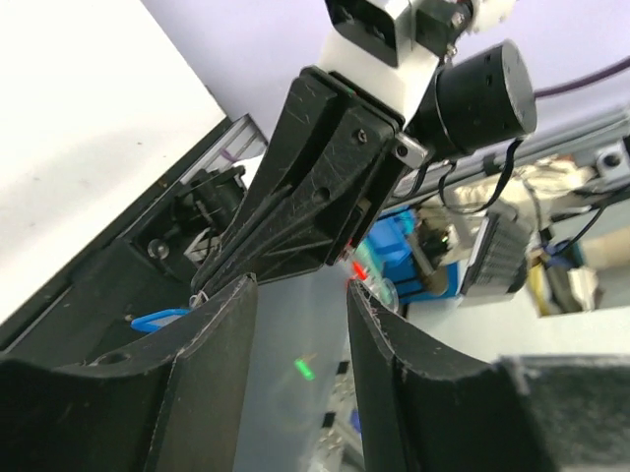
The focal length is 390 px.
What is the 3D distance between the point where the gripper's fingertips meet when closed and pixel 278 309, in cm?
59.7

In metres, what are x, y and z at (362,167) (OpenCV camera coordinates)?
(0.023, -0.034, 0.179)

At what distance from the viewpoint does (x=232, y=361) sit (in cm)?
10.9

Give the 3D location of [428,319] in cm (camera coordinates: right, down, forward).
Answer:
(84.3, 57.3, 281.5)

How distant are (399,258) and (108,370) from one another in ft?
3.666

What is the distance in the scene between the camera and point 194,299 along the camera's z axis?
0.198 metres

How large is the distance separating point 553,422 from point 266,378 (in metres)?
0.679

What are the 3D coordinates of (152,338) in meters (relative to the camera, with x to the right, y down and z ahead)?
(-0.036, 0.022, 0.087)

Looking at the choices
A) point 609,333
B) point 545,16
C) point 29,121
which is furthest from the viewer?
point 609,333

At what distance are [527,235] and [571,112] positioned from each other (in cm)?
26.8

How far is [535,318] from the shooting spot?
7.677 feet

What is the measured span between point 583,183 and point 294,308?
548mm

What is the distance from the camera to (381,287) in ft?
3.576

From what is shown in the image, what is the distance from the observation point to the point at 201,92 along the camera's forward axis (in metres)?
0.720

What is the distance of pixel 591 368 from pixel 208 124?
29.59 inches

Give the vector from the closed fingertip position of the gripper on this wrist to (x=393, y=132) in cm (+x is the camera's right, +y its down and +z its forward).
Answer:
(4.2, -6.7, 2.9)

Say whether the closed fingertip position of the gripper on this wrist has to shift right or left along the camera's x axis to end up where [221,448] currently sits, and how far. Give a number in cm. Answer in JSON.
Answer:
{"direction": "left", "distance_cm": 1.8}

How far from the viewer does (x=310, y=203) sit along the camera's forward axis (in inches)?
7.42

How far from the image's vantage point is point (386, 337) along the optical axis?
0.285 feet

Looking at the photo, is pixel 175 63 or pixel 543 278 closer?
pixel 175 63

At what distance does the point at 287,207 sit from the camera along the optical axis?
0.191m

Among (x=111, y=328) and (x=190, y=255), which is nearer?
(x=111, y=328)

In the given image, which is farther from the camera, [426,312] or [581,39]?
[426,312]

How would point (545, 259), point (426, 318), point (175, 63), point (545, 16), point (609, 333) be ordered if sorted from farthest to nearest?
point (426, 318)
point (545, 259)
point (609, 333)
point (175, 63)
point (545, 16)

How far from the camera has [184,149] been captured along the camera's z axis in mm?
654

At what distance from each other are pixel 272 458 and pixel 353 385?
0.260 metres

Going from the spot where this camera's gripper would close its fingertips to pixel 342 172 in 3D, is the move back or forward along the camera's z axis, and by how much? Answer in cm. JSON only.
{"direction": "forward", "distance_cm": 3.3}
